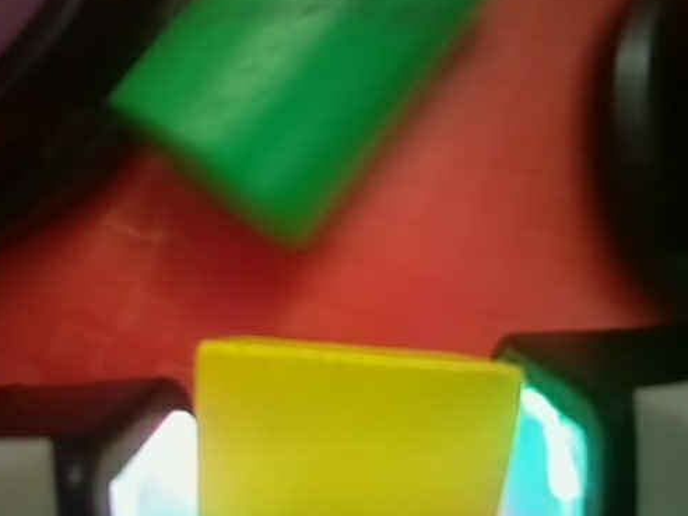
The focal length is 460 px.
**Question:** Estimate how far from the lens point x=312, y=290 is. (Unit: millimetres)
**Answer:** About 87 millimetres from the camera.

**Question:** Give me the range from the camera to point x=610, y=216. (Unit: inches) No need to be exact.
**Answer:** Looks like 4 inches.

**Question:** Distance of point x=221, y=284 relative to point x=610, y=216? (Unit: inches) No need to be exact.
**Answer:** approx 3 inches

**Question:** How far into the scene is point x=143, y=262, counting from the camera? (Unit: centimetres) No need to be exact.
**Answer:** Roughly 8 centimetres from the viewpoint.

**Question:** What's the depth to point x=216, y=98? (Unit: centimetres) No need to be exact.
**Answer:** I'd estimate 5 centimetres.

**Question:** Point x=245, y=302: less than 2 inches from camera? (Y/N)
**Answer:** N

